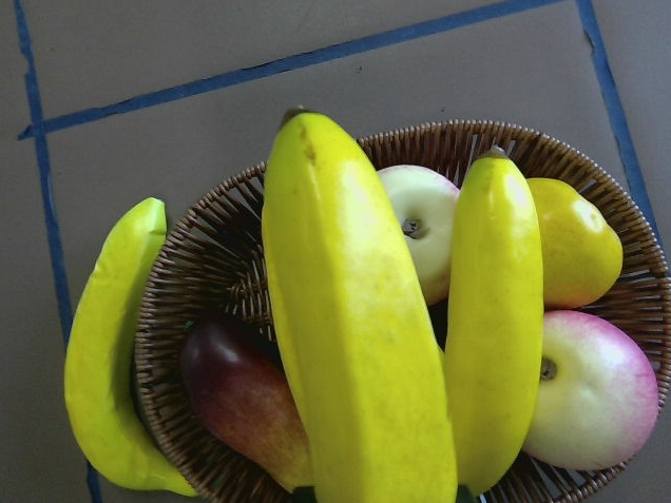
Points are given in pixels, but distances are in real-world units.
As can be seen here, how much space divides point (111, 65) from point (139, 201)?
106 millimetres

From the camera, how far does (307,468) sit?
10.69 inches

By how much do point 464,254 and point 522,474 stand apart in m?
0.148

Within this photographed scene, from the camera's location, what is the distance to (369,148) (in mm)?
294

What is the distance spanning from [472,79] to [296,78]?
122 mm

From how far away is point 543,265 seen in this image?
245mm

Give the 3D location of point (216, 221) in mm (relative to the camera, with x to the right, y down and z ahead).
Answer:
(-75, -19, 308)

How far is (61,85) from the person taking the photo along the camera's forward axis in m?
0.367

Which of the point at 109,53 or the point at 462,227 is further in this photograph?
the point at 109,53

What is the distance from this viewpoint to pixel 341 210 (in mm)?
125

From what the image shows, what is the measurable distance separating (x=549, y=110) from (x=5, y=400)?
17.21 inches

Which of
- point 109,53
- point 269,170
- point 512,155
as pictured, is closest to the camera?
point 269,170

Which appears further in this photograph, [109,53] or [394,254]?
[109,53]

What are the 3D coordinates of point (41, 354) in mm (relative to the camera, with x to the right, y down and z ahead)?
(-214, 75, 356)

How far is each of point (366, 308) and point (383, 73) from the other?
0.264m

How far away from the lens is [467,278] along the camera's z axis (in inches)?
8.71

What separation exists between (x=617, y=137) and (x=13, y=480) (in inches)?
19.12

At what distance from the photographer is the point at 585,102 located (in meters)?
0.327

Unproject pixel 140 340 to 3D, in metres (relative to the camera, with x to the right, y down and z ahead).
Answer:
(-0.120, 0.055, 0.301)

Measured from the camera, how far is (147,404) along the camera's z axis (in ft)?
0.983

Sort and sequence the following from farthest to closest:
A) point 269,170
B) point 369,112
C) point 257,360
point 369,112 → point 257,360 → point 269,170

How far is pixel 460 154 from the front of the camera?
0.990 feet

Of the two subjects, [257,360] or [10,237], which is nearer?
[257,360]
